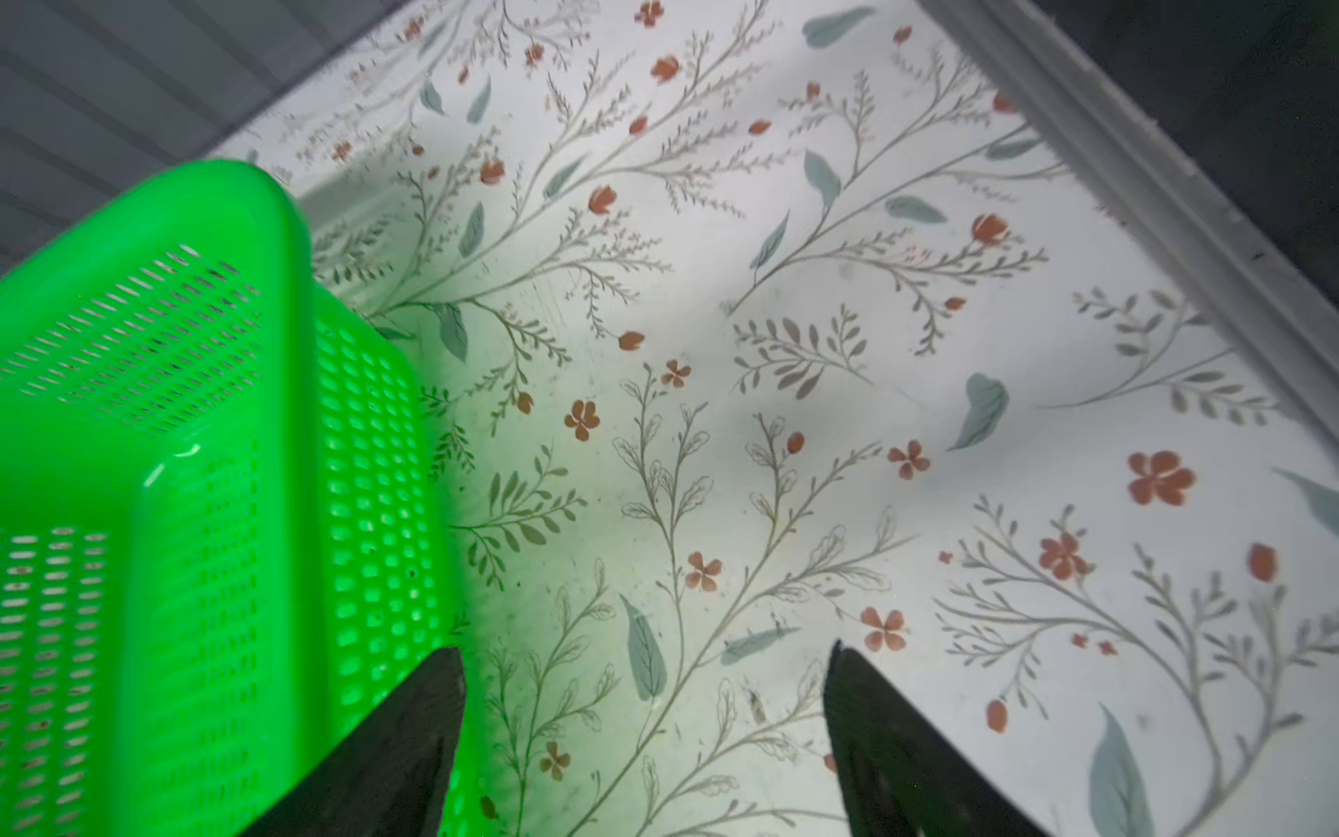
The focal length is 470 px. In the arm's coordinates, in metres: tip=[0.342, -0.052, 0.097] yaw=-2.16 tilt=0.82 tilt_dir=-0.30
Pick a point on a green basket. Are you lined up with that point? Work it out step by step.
Green basket: at (230, 594)
Spot straight below the gripper: (706, 626)
Offset right in the picture ≈ -0.247 m
Offset up in the picture ≈ 0.007 m
Picture right, in the arm's axes = (cos(yaw), sin(yaw)) = (cos(-2.16), sin(-2.16)) = (-0.556, -0.831)
Picture up, in the arm's axes = (-sin(yaw), cos(yaw)) = (0.831, -0.556)
Move = offset right * picture right + offset up * picture up = -0.247 * (-0.556, -0.831) + 0.007 * (0.831, -0.556) = (0.143, 0.201) m
New position = tip + move = (0.342, -0.052) + (0.143, 0.201) = (0.485, 0.149) m
Distance to move = sqrt(0.143^2 + 0.201^2) = 0.247 m
Lined up (within 0.02 m)? 0.247 >= 0.02, so no
